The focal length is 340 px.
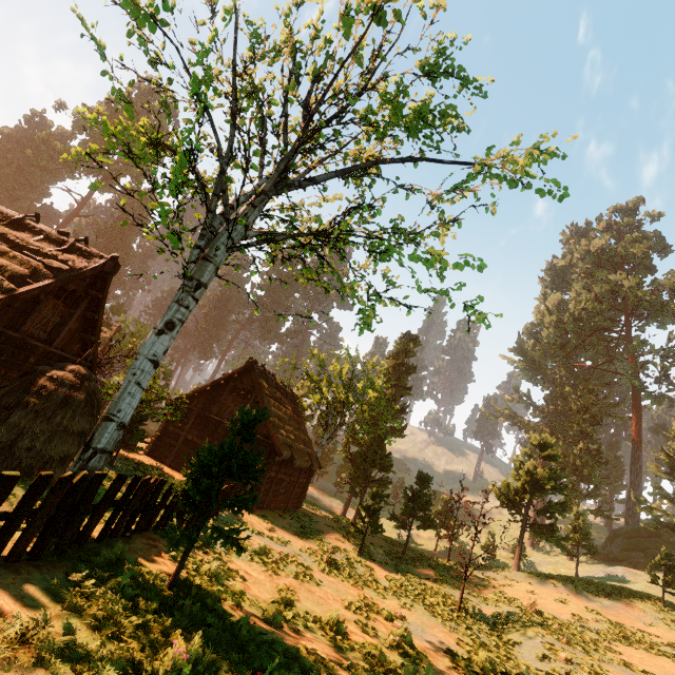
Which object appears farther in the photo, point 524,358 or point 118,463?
point 524,358

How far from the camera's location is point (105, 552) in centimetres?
622

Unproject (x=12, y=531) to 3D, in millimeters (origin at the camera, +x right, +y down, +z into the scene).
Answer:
(-4624, 2751, 4797)

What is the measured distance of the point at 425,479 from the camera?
2719 cm

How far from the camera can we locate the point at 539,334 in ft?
225

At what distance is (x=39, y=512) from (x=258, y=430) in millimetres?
15854

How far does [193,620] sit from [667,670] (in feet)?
64.1

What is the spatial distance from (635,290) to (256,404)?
196ft

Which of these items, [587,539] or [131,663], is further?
[587,539]

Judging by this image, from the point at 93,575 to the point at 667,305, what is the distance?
67.5 metres

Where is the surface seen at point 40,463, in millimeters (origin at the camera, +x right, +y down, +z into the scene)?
(-7855, 3335, 8930)

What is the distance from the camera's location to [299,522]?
2072cm

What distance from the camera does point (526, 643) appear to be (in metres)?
12.5

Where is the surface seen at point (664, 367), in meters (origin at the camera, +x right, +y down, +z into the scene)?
(42.30, 3.88, 43.59)

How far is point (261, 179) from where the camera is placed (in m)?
11.0

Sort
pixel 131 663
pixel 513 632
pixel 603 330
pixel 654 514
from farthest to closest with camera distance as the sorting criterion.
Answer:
pixel 603 330 → pixel 654 514 → pixel 513 632 → pixel 131 663

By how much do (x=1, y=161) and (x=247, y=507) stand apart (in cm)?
7970

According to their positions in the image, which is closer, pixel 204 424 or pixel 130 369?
pixel 130 369

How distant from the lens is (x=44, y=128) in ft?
200

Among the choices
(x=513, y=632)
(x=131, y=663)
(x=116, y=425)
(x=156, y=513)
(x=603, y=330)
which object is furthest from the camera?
(x=603, y=330)

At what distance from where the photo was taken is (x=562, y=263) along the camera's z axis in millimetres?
71750

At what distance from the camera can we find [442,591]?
56.9 ft

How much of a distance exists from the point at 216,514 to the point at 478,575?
22615 millimetres
